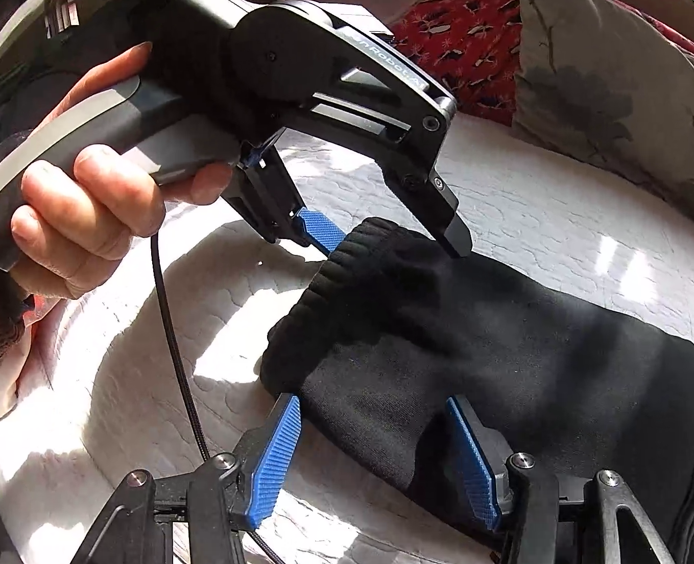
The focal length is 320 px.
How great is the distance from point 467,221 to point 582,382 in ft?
0.472

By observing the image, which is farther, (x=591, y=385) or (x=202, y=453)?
(x=202, y=453)

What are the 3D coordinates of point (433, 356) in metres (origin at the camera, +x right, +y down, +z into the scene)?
(0.037, 0.032, 0.128)

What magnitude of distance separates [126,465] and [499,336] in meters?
0.215

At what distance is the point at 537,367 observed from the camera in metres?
0.113

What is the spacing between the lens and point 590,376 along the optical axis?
0.338 ft

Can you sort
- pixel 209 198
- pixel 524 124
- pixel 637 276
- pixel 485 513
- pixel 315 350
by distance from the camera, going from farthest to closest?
pixel 524 124
pixel 637 276
pixel 315 350
pixel 209 198
pixel 485 513

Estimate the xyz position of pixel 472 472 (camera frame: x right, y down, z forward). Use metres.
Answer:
(0.034, 0.052, 0.070)

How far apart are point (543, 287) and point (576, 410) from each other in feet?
0.223

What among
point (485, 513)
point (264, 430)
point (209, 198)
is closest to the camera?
point (485, 513)

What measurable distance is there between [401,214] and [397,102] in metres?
0.129

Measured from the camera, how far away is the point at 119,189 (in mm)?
81

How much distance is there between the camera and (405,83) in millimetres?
90

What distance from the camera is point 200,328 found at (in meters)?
0.182

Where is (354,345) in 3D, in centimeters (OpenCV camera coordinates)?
(0.3, 2.8, 13.6)

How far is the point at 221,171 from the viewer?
0.110 m

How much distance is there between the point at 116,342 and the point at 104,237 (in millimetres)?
140

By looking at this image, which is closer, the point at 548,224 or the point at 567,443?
the point at 567,443

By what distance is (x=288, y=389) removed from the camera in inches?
5.06

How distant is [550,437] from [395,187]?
0.122m

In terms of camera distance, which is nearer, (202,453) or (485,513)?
(485,513)

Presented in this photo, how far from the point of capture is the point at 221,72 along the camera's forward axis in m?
0.093

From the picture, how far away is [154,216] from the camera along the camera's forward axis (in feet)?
0.313
